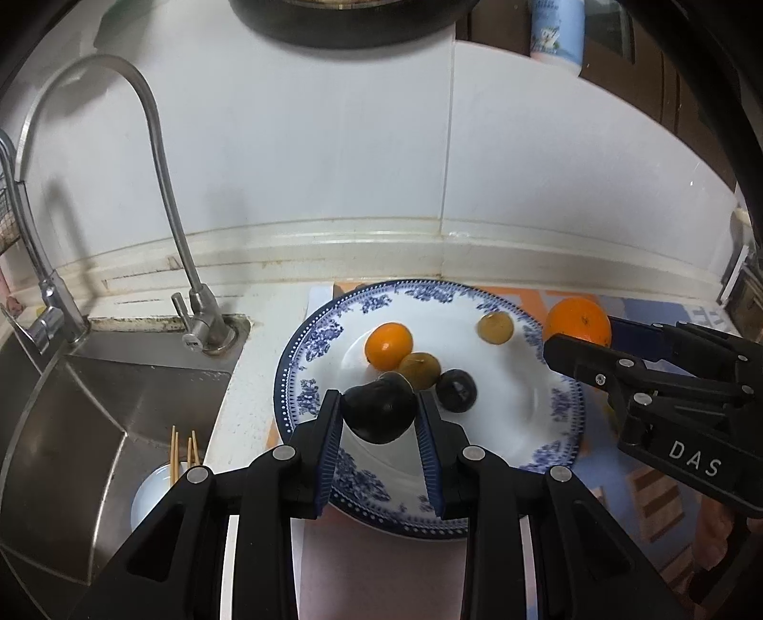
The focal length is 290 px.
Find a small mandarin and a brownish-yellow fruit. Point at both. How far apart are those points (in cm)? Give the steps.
Small mandarin: at (389, 346), depth: about 19.1 cm
Brownish-yellow fruit: at (420, 370), depth: about 17.9 cm
Difference across the image: about 2.4 cm
Depth difference = 19.1 - 17.9 = 1.2 cm
Distance = sqrt(difference across the image^2 + depth difference^2) = sqrt(2.4^2 + 1.2^2) = 2.7 cm
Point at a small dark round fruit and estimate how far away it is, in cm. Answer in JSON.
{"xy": [457, 390], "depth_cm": 16.9}
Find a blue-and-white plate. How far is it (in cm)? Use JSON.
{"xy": [549, 458], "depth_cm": 14.0}
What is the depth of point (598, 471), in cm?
13.6
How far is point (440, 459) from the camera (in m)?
0.076
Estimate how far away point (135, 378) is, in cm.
21.3
